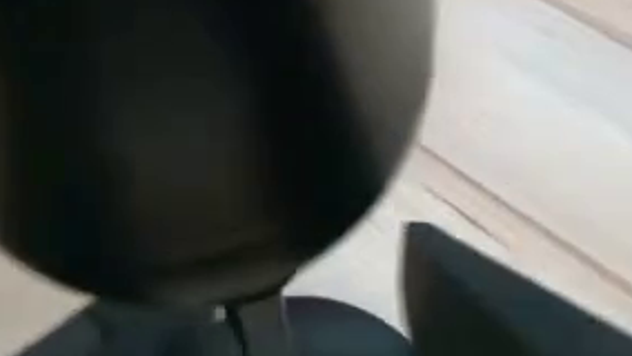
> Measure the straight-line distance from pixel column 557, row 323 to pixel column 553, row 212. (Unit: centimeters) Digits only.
11.8
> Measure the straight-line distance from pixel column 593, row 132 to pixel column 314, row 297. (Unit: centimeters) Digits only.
8.5
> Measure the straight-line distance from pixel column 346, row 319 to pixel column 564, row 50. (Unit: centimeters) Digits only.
9.9
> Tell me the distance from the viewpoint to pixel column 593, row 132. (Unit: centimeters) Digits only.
19.6
